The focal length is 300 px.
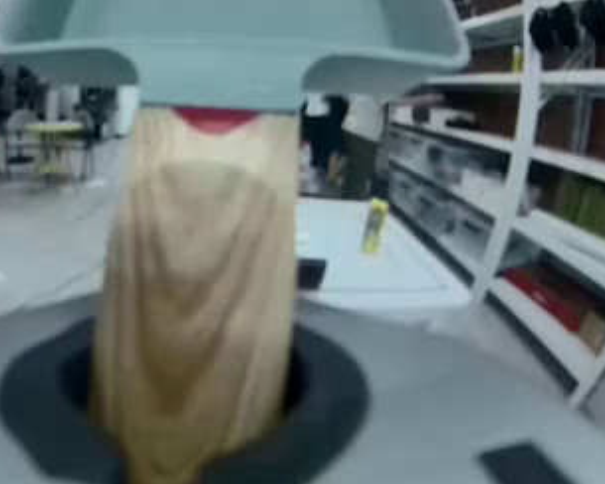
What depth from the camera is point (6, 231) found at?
165.0cm

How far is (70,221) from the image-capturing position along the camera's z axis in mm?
2081

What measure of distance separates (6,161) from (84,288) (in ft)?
8.165

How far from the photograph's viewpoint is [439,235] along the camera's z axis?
8.823 ft

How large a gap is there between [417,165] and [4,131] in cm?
465.5

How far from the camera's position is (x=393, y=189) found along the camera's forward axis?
348.4 centimetres

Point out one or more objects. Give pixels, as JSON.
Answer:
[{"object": "handle", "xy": [193, 306]}]

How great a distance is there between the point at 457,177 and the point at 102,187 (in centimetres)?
351.6

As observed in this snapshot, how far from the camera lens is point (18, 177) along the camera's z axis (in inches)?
96.38

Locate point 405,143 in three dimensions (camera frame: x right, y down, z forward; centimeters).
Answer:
(115.6, -98.3, 324.8)

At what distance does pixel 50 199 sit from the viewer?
2.271m

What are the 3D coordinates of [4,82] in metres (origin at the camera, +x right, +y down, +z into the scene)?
(-6.249, -3.008, 3.551)

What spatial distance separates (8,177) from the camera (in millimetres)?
2352

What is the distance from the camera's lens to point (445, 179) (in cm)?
257.9

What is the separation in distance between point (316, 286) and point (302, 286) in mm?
30
